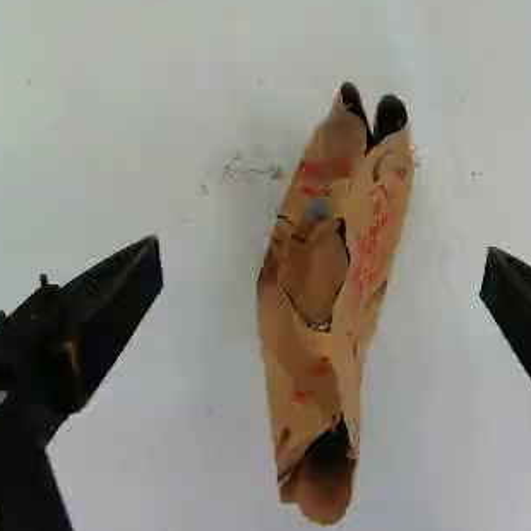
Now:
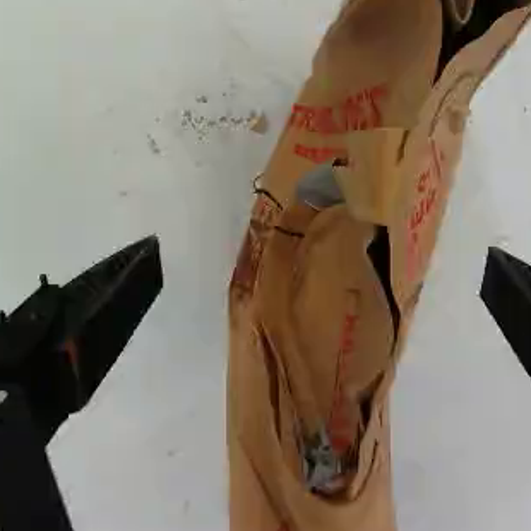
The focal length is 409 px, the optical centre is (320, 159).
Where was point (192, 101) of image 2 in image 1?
[230, 158]
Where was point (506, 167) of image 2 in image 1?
[445, 203]
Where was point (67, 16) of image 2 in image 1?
[149, 100]
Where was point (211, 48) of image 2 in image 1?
[245, 122]
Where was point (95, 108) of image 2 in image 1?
[165, 162]
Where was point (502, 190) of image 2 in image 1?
[443, 220]
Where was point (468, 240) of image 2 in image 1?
[420, 254]
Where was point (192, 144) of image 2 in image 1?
[231, 187]
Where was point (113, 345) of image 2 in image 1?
on the gripper
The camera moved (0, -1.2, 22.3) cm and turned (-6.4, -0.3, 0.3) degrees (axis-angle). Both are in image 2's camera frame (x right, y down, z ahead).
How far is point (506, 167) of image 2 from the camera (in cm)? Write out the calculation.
Same point in image 1: (445, 203)
Lens distortion: small
With the camera's turn undone = (445, 203) rotated by (6.4, 0.3, -0.3) degrees = (447, 157)
Disparity in x = 447 − 506 = -59 px
Pixels from centre = 447 − 320 = 127 px
Depth = (focal length × move right − pixels from centre × move ahead) ÷ disparity = (409 × 0 − 127 × 22.3) ÷ (-59) = (0 − 2832.1) ÷ (-59) = -2832.1 ÷ (-59) = 48.0 cm
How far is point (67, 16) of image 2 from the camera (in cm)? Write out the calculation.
Same point in image 1: (149, 100)
Lens distortion: small
With the camera's turn undone = (149, 100) rotated by (6.4, 0.3, -0.3) degrees = (147, 54)
Disparity in x = 147 − 67 = 80 px
Pixels from centre = 147 − 320 = -173 px
Depth = (focal length × move right − pixels from centre × move ahead) ÷ disparity = (409 × 0 − (-173) × 22.3) ÷ 80 = (0 − (-3857.9)) ÷ 80 = 3857.9 ÷ 80 = 48.2 cm
